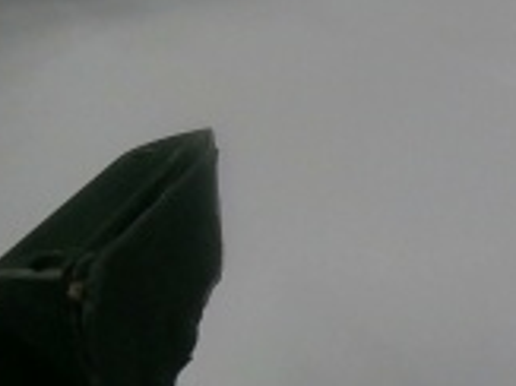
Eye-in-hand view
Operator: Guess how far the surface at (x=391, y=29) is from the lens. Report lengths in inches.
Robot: Somewhere near 13.5in.
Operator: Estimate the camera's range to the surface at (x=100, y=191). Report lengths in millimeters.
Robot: It's 81mm away.
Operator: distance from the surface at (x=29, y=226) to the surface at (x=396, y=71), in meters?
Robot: 0.165m
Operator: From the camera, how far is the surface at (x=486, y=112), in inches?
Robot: It's 10.9in away.
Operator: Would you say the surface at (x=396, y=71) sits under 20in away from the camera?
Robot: Yes.
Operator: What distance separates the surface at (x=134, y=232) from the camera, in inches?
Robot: Depth: 2.9in.
